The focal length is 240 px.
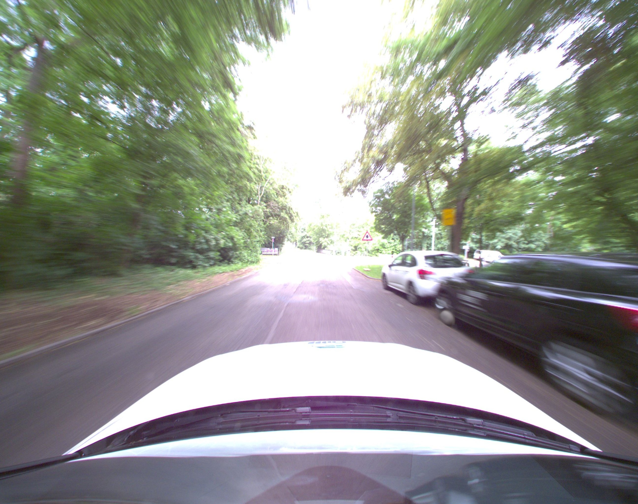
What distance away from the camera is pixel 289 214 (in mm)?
29147

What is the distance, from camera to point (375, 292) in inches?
340

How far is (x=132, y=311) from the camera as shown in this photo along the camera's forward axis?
5657mm

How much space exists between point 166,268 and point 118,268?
231cm

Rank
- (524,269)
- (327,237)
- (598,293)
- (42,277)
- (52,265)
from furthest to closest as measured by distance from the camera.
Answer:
(327,237)
(52,265)
(42,277)
(524,269)
(598,293)

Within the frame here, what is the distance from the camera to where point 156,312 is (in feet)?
19.6

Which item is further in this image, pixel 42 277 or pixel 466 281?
pixel 42 277

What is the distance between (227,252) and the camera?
16671 mm

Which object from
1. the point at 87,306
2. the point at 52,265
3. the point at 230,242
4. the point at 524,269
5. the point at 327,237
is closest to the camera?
the point at 524,269

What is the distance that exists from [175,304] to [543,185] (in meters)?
26.5

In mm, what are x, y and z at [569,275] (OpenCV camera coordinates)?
(2743, 278, 2665)

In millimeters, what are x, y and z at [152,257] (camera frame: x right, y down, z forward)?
(-7607, 319, 10630)

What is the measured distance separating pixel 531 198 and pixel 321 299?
21.0 m

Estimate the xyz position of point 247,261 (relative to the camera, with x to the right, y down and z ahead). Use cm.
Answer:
(-682, 100, 2143)

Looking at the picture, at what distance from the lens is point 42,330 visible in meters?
4.13

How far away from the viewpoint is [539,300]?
2.82 meters

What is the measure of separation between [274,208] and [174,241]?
17.0 metres

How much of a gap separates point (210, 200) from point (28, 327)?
27.7ft

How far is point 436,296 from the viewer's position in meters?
5.40

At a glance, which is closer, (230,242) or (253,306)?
(253,306)

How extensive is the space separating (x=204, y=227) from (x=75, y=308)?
9.29 m

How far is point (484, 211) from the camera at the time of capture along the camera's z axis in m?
19.4
